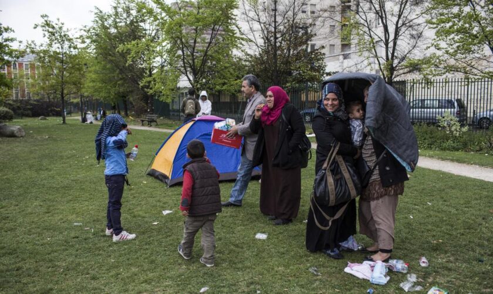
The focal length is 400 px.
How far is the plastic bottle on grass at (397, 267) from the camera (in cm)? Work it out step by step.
Opposite edges: (387, 264), (408, 267)
True span ≈ 20.2 cm
Apparent span = √((408 − 387)² + (267 − 264)²) = 21 px
Distance = focal length × true span / apparent span = 400 × 20.2 / 21 = 384.8 cm
